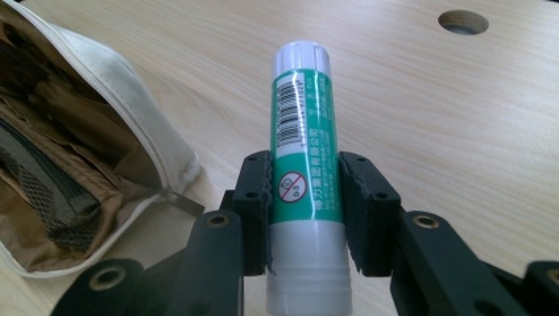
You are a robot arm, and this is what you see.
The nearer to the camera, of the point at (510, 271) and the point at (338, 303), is the point at (338, 303).
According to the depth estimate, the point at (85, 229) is 180 mm from the camera.
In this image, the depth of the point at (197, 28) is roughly 345 mm.
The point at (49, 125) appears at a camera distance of 220 mm.
